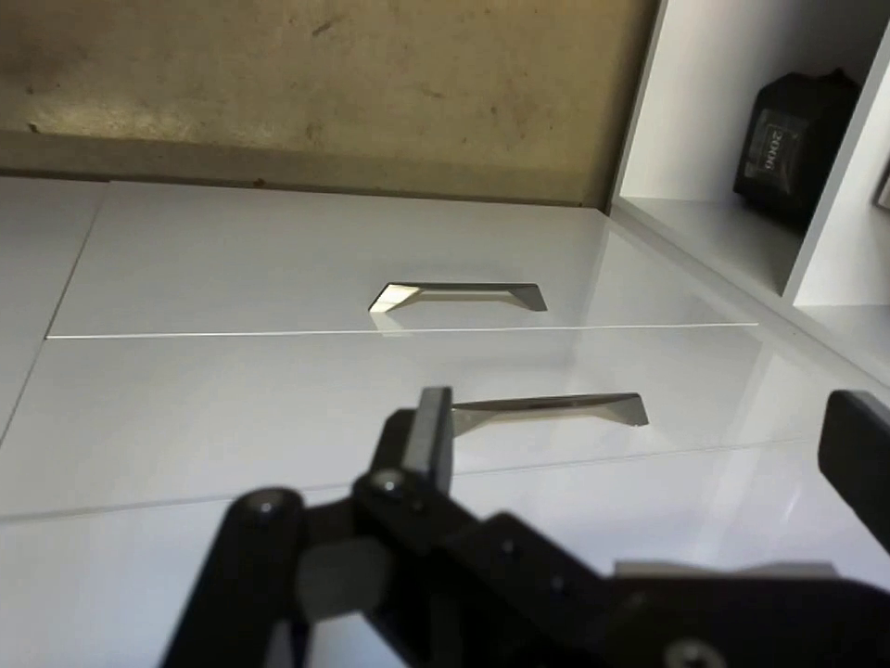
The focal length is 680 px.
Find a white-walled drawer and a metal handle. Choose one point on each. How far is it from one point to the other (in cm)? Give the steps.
White-walled drawer: pixel (210, 261), depth ≈ 67.5 cm
Metal handle: pixel (400, 293), depth ≈ 63.3 cm
Gap across the image ≈ 19.7 cm
Depth gap = 67.5 − 63.3 = 4.2 cm
Distance = √(gap across the image² + depth gap²) = √(19.7² + 4.2²) = 20.1 cm
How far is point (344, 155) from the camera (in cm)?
101.1
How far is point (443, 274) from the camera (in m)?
0.725
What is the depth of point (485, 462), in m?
0.434
